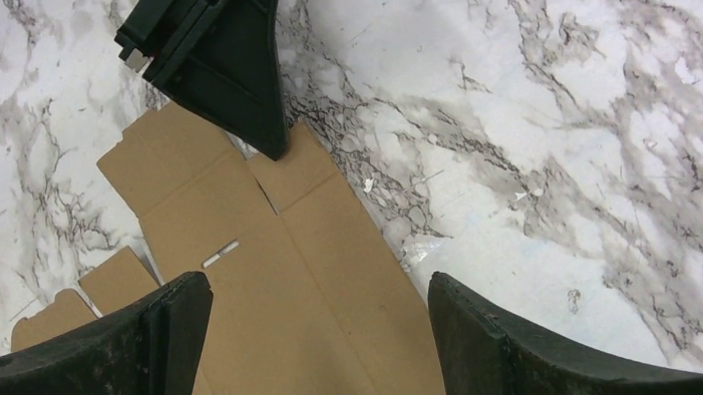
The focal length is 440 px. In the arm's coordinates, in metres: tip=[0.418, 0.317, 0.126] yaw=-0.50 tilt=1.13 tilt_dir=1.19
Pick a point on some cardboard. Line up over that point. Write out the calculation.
Cardboard: pixel (319, 391)
Where the gripper would land: (370, 303)
Offset right in the picture ≈ -0.030 m
Offset up in the picture ≈ -0.049 m
Picture right, in the arm's axes = (cos(yaw), sin(yaw)) = (cos(-0.50), sin(-0.50)) = (0.878, -0.479)
Picture up, in the arm's axes = (-sin(yaw), cos(yaw)) = (0.479, 0.878)
Move = offset right × picture right + offset up × picture up = -0.030 × (0.878, -0.479) + (-0.049) × (0.479, 0.878) = (-0.050, -0.029) m
Target = tip + move = (0.418, 0.317) + (-0.050, -0.029) = (0.368, 0.288) m
Distance to move = √((-0.050)² + (-0.029)²) = 0.058 m
Lined up before moving (within 0.02 m)? 0.058 ≥ 0.02, so no
